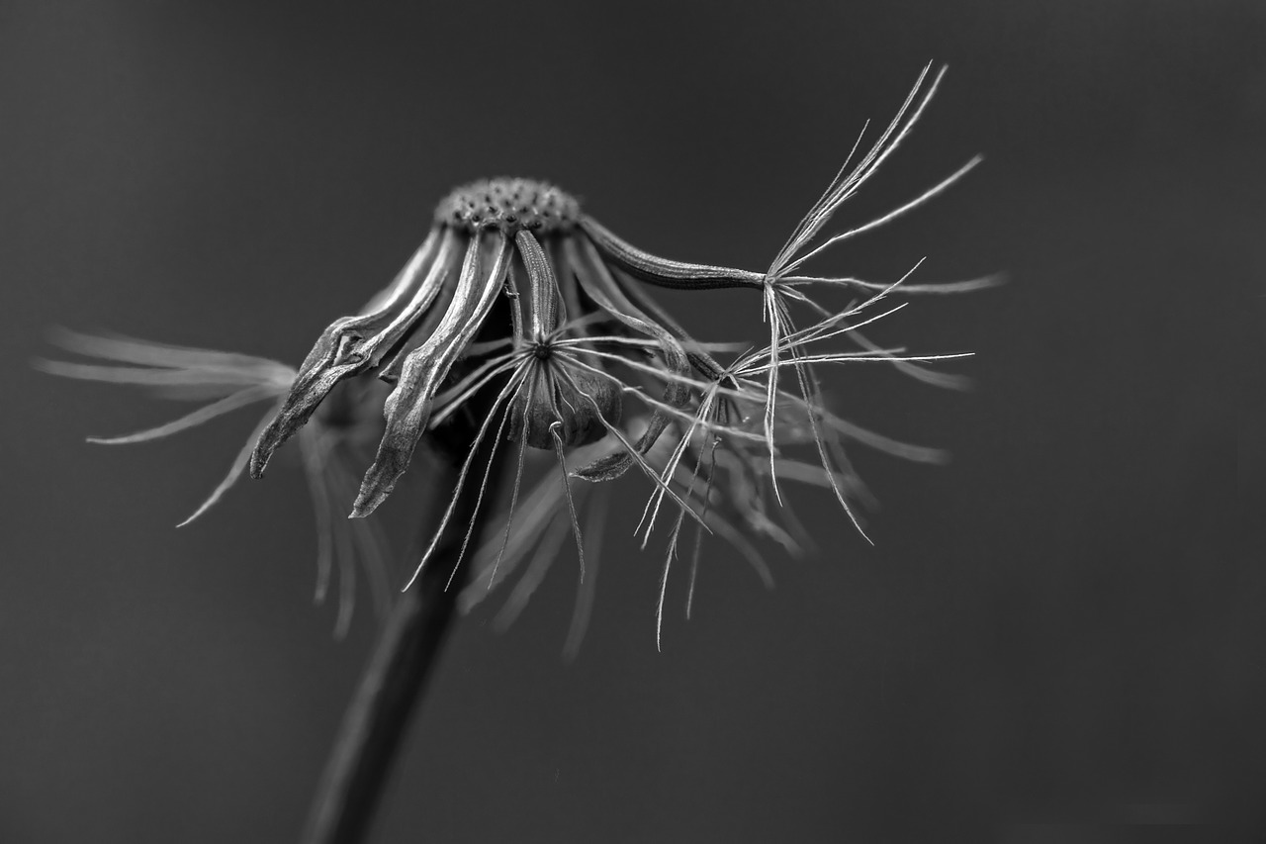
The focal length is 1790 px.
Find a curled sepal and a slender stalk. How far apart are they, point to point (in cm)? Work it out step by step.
Curled sepal: at (430, 371), depth ≈ 7.7 cm
Slender stalk: at (394, 677), depth ≈ 8.6 cm
Difference across the image ≈ 1.5 cm
Depth difference = 8.6 − 7.7 = 0.9 cm
Total distance = √(difference across the image² + depth difference²) = √(1.5² + 0.9²) = 1.7 cm
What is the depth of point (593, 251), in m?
0.083
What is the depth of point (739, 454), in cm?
8.8
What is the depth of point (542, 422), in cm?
7.8
